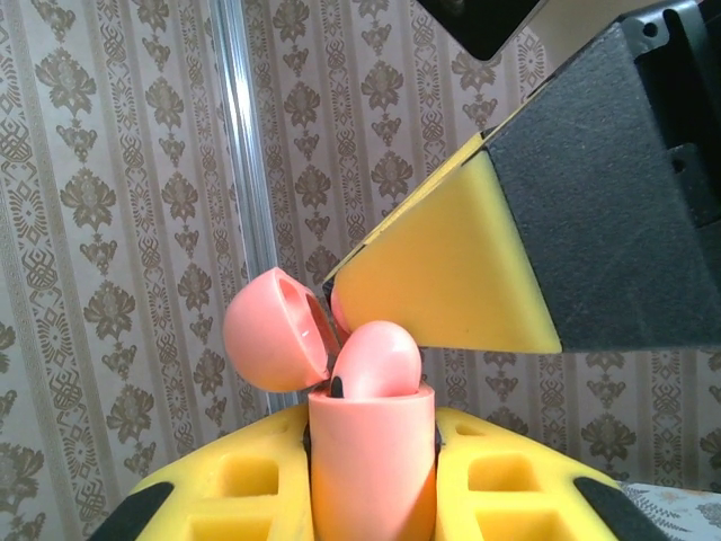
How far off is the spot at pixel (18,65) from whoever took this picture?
45.8 cm
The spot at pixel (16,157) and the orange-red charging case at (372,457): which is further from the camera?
the spot at pixel (16,157)
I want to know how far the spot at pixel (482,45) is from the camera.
13.4 cm
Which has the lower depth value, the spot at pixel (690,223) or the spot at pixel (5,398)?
the spot at pixel (690,223)
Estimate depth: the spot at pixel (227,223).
73.8 cm
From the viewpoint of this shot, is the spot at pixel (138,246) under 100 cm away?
yes
